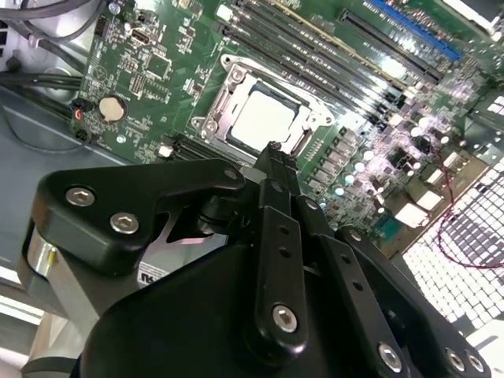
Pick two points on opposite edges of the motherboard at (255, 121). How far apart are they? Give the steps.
True size ≈ 33.1 cm
Endpoints: (72, 121), (467, 121)
Apparent size = 467 - 72 = 395 px
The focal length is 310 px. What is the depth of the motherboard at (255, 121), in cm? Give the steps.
Distance = focal length × true size / apparent size = 310 × 33.1 / 395 = 26.0 cm
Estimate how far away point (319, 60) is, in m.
0.23
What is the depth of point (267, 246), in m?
0.08
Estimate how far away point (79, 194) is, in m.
0.07
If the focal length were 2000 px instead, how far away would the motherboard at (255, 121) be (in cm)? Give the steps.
Distance = focal length × true size / apparent size = 2000 × 33.1 / 395 = 167.6 cm
